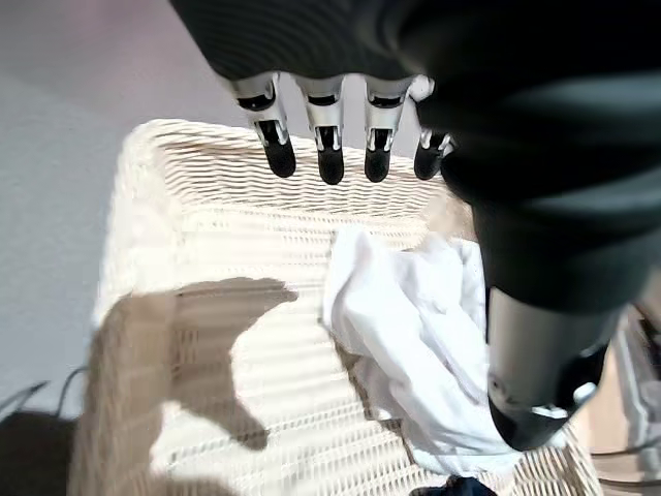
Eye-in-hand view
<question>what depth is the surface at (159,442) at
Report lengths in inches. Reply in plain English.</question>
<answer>Roughly 9.1 in from the viewpoint.</answer>
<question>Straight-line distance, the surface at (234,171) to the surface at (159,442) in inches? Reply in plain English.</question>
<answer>Just about 9.2 in.</answer>
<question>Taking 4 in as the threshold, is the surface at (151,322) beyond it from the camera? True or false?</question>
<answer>true</answer>
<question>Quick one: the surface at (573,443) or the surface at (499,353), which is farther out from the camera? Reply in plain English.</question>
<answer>I think the surface at (573,443).</answer>
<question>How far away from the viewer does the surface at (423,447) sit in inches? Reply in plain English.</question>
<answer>Depth: 11.1 in.</answer>
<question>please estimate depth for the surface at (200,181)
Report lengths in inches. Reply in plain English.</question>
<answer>I'd say 12.2 in.</answer>
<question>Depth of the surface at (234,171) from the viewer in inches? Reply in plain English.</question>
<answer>It's about 12.2 in away.</answer>
